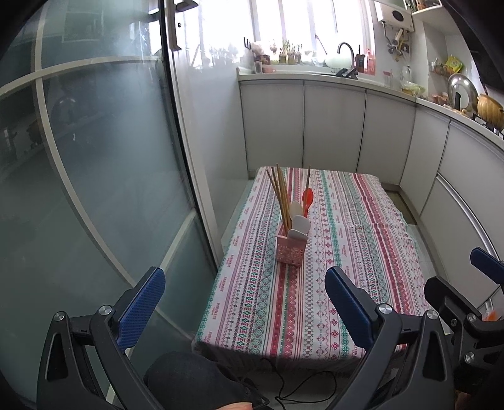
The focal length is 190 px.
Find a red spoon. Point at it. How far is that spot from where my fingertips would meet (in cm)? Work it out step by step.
Where the fingertips would meet: pixel (246, 263), depth ≈ 13.1 cm
Red spoon: pixel (308, 194), depth ≈ 44.0 cm
Forward = object depth - fingertip depth = 44.0 - 13.1 = 30.9 cm
Right of the fingertips ≈ 14.8 cm
Down from the fingertips ≈ -7.8 cm
Total distance = √(forward² + right² + down²) = √(30.9² + 14.8² + (-7.8)²) = 35.1 cm
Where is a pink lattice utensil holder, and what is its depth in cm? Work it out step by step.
Position in the image: (289, 249)
Opposite edges: (276, 243), (304, 249)
Span in pixels = √((304 - 276)² + (249 - 243)²) = 29 px
Actual span ≈ 6.8 cm
Distance from the camera = focal length × actual span / span in pixels = 190 × 6.8 / 29 = 44.6 cm
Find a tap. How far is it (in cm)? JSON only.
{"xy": [352, 61], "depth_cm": 100.8}
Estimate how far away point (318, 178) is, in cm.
81.1
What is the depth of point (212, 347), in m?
0.35
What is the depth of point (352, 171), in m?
1.22
